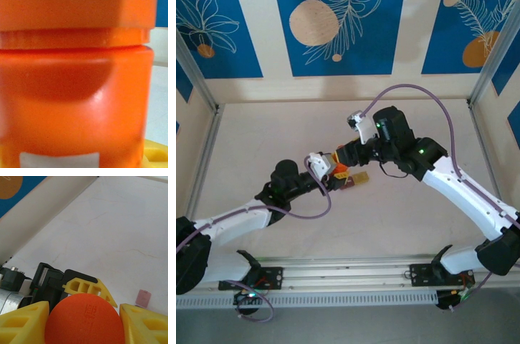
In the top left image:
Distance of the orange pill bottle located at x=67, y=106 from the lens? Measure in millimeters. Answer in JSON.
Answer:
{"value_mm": 46}
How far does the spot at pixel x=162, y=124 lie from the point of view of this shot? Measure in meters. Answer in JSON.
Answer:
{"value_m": 0.383}
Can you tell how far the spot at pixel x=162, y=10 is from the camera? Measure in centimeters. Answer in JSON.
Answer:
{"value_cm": 56.5}
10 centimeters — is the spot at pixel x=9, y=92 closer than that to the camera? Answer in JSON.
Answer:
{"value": true}
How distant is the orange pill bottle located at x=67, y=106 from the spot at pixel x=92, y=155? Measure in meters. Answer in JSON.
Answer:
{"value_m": 0.018}
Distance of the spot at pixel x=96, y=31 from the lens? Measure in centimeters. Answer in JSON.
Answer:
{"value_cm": 4.5}
